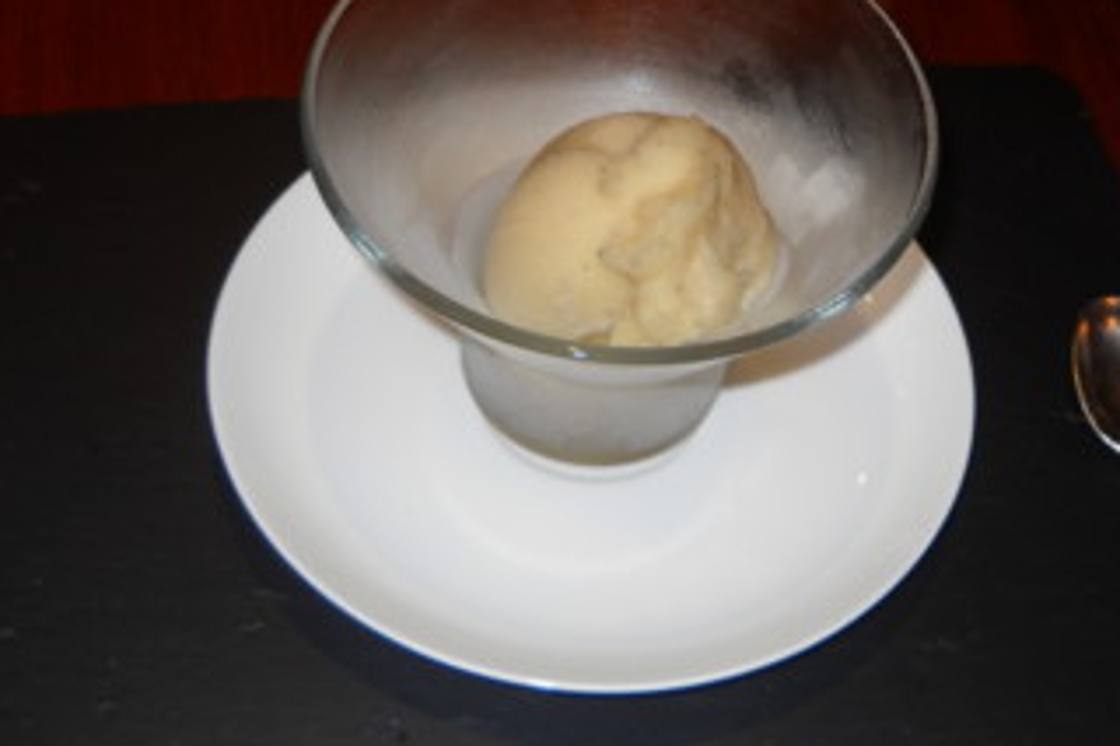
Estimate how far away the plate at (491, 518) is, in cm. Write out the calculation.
Edges: (205, 402), (961, 489)
Real span ≈ 19.5 cm
Span in pixels = √((961 - 205)² + (489 - 402)²) = 761 px
Focal length ≈ 1860 px
Distance = focal length × real span / span in pixels = 1860 × 19.5 / 761 = 47.7 cm
